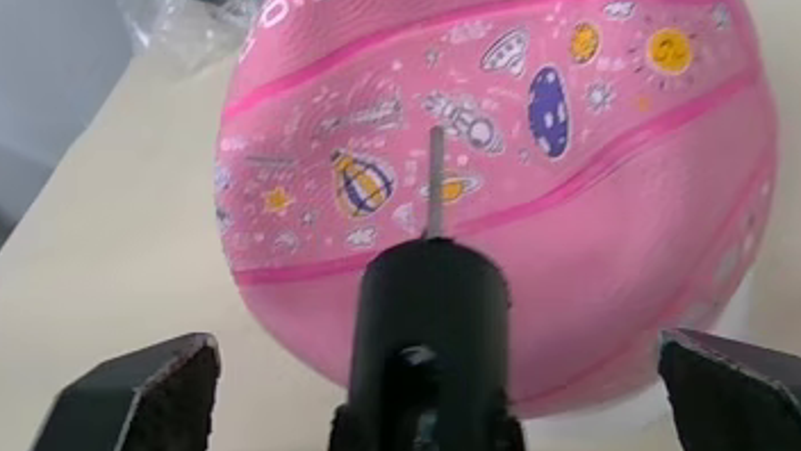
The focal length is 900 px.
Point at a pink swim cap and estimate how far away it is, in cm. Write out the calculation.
Location: (526, 14)
Endpoints: (232, 92), (772, 184)
Apparent size = sqrt((772 - 232)^2 + (184 - 92)^2) = 548 px
Real size: about 15.5 cm
Depth = focal length * real size / apparent size = 900 * 15.5 / 548 = 25.5 cm
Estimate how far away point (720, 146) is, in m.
0.21
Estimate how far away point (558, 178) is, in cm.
23.7
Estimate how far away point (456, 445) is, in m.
0.09
